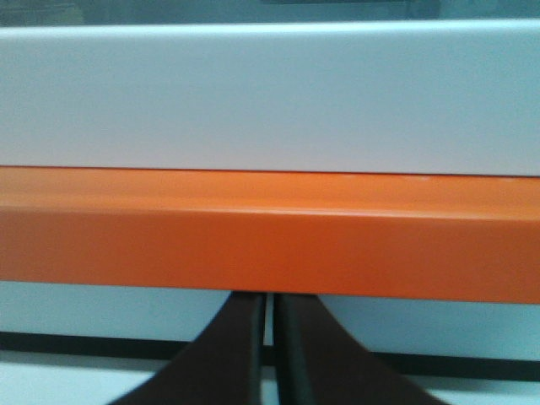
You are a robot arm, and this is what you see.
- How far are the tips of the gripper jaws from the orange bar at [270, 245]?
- 36 millimetres
